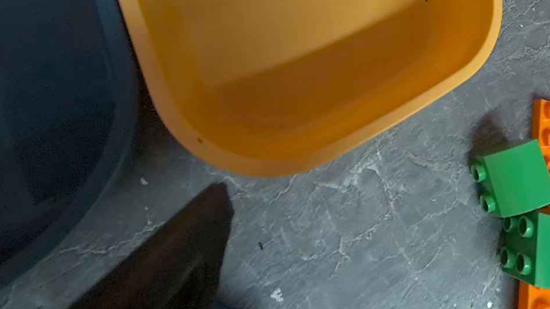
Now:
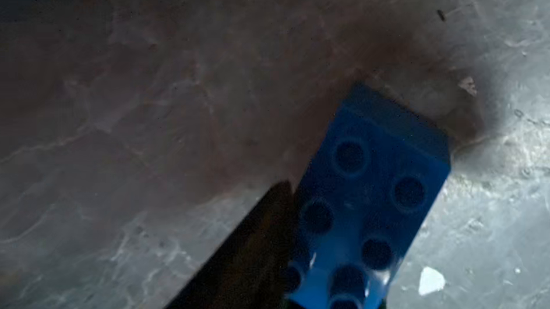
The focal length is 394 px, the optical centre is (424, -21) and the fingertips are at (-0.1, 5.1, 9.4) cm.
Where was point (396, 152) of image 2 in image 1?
out of view
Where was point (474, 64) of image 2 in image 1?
[282, 277]
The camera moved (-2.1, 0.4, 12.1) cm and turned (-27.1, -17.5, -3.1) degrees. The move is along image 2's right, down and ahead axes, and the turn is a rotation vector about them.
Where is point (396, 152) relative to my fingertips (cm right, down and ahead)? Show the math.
In image 1: out of view, so can't triangulate
Depth by eye: about 9.6 cm
Right of the camera: about -0.7 cm
Down from the camera: about 3.9 cm
From the fingertips = (right, down, depth) - fingertips = (-0.7, 3.9, 9.6) - (-0.1, 5.1, 9.4) = (-0.6, -1.2, 0.2) cm
Between the fingers? maybe
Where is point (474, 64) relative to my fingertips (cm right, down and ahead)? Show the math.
In image 1: (282, 277)
Lens distortion: small
Without the rotation = (282, 277) rotated by (27.1, 17.5, 3.1) degrees = (416, 37)
Shift in x = 416 - 474 = -58 px
Pixels from centre = 416 - 424 = -8 px
Depth = (focal length * move right - pixels from centre * move ahead) / shift = (394 * (-2.1) - (-8) * 12.1) / (-58) = (-827.4 - (-96.8)) / (-58) = -730.6 / (-58) = 12.6 cm
Right of the camera: about 1.6 cm
Down from the camera: about 2.5 cm
From the fingertips = (right, down, depth) - fingertips = (1.6, 2.5, 12.6) - (-0.1, 5.1, 9.4) = (1.7, -2.6, 3.2) cm
Between the fingers? no
